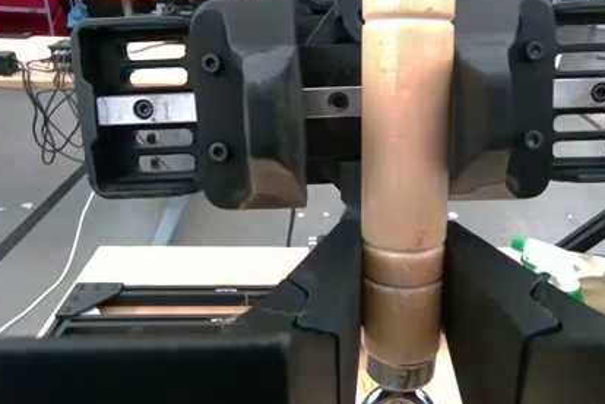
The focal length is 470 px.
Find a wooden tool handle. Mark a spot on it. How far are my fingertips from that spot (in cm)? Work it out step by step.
Where the fingertips would meet: at (401, 246), depth ~ 11.0 cm
Wooden tool handle: at (405, 160), depth ~ 8.6 cm
Forward = object depth - fingertip depth = 8.6 - 11.0 = -2.4 cm
Right of the fingertips ~ -0.1 cm
Down from the fingertips ~ -2.0 cm
Total distance = sqrt(forward**2 + right**2 + down**2) = sqrt((-2.4)**2 + (-0.1)**2 + (-2.0)**2) = 3.1 cm
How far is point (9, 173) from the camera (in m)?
2.619
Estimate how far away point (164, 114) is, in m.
0.148
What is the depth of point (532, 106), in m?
0.127
